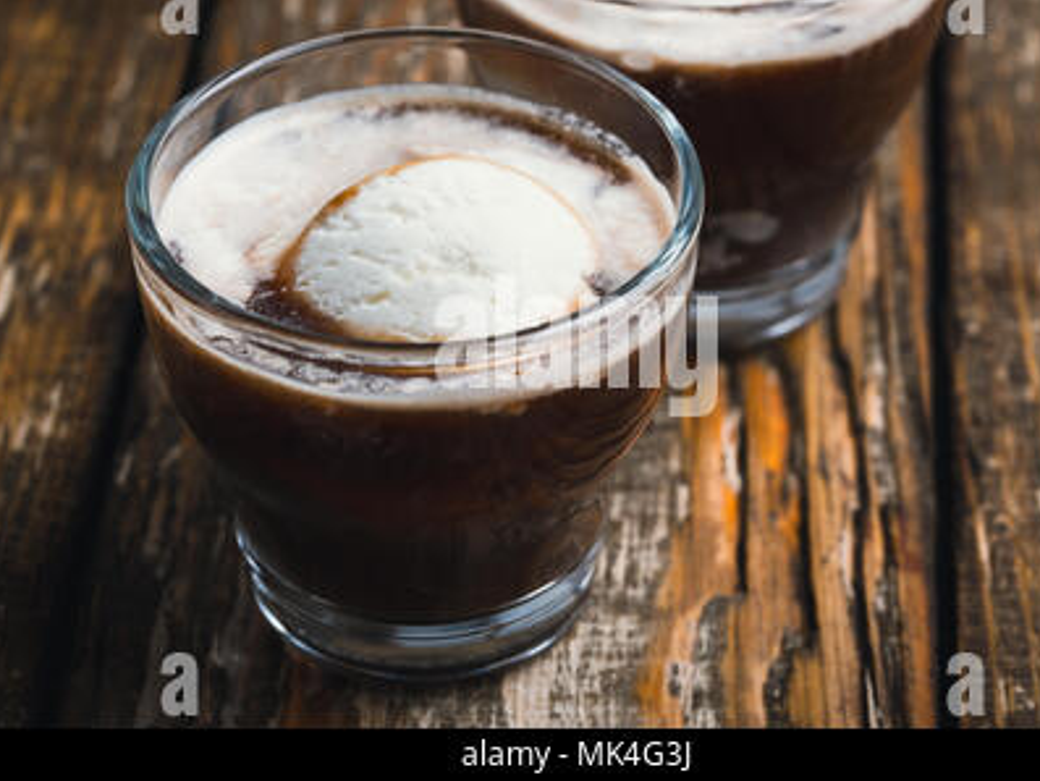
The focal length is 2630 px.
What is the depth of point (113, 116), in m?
0.53
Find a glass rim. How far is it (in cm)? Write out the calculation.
Pixel: (368, 347)
Endpoints: (127, 205), (703, 184)
Size in pixels = √((703 - 127)² + (205 - 184)²) = 576 px
Real size ≈ 8.4 cm
Distance from the camera = focal length · real size / size in pixels = 2630 · 8.4 / 576 = 38.4 cm
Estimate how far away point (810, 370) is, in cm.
48.3
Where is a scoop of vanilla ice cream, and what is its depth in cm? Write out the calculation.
Pixel: (446, 252)
Endpoints: (292, 260), (595, 247)
Size in pixels = √((595 - 292)² + (260 - 247)²) = 303 px
Real size ≈ 4.5 cm
Distance from the camera = focal length · real size / size in pixels = 2630 · 4.5 / 303 = 39.1 cm
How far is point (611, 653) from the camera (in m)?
0.43
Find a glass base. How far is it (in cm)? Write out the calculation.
Pixel: (420, 640)
Endpoints: (271, 625), (567, 630)
Size in pixels = √((567 - 271)² + (630 - 625)²) = 296 px
Real size ≈ 4.7 cm
Distance from the camera = focal length · real size / size in pixels = 2630 · 4.7 / 296 = 41.8 cm
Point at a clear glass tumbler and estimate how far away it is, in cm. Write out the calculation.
Pixel: (394, 428)
Endpoints: (415, 30), (415, 674)
Size in pixels = 674 - 30 = 644 px
Real size ≈ 9.7 cm
Distance from the camera = focal length · real size / size in pixels = 2630 · 9.7 / 644 = 39.6 cm
